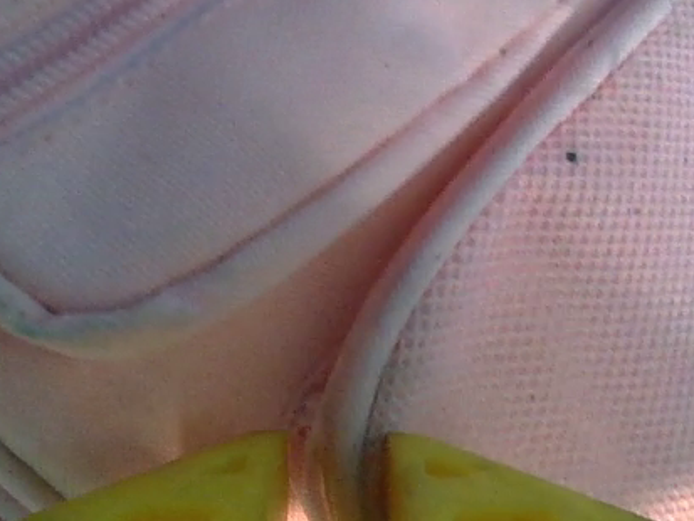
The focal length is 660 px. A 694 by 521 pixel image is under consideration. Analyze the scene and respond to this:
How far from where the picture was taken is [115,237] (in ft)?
0.269

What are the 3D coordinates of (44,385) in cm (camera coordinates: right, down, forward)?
(-4.0, 1.6, 8.5)

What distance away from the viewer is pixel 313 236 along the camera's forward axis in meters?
0.092

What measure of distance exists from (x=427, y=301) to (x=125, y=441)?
1.86 inches

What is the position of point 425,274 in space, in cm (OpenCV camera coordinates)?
(1.1, 0.2, 9.6)

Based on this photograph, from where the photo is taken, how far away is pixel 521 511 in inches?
2.81

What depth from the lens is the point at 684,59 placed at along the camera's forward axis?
115 millimetres

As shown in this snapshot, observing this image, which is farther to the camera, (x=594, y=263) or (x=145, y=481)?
(x=594, y=263)

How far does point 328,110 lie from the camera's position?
89 mm

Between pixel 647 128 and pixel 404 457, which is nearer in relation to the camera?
pixel 404 457

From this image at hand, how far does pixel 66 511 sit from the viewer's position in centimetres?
6.8

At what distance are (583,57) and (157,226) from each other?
0.239ft

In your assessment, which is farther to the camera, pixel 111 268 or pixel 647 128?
pixel 647 128

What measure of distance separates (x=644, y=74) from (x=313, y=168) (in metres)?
0.062

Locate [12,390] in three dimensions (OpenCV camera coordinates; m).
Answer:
(-0.043, 0.017, 0.084)

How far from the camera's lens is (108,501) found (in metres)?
0.070

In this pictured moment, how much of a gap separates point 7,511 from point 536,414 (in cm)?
7.8

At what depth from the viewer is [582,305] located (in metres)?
0.108

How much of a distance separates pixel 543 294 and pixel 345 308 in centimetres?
3.2

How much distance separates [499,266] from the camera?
10.2 cm
